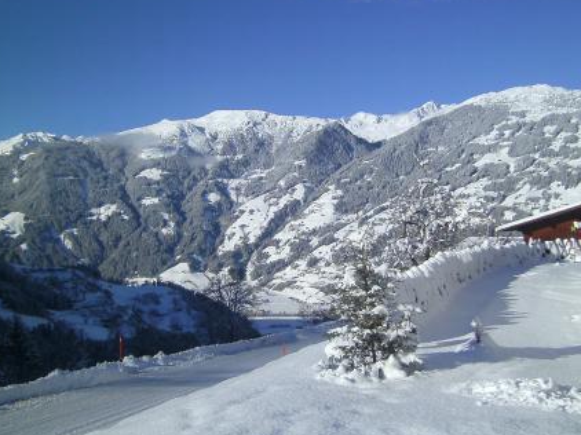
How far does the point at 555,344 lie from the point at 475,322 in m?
1.45

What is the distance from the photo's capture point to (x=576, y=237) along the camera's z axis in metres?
39.8

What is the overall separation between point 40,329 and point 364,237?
1154 inches

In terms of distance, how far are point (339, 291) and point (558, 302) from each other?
9.41 m

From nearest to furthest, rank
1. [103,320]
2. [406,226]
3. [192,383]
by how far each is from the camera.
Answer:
[192,383], [406,226], [103,320]

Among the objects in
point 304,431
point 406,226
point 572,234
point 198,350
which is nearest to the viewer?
point 304,431

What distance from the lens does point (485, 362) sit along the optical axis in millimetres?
9759

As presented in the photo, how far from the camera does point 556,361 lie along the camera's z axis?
384 inches

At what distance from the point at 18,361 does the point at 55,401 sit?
1573 cm

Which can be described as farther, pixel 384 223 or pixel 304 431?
pixel 384 223

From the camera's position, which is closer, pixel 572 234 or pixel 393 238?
pixel 393 238

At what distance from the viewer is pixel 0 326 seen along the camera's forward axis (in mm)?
30350

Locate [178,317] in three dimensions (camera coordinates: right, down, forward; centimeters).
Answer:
(-1137, 1010, 6243)

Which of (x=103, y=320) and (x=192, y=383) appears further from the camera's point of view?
(x=103, y=320)

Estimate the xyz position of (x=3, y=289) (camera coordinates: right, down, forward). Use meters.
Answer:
(-19.39, 4.88, 41.18)

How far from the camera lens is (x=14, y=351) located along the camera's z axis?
25.7m

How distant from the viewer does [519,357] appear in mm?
10127

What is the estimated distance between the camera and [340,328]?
9.96 m

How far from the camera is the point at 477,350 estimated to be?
35.0 feet

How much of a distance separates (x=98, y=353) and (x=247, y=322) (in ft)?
96.9

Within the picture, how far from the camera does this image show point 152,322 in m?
57.7

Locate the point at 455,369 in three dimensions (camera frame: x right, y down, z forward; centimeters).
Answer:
(246, 228, 941)

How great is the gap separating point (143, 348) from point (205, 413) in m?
40.3
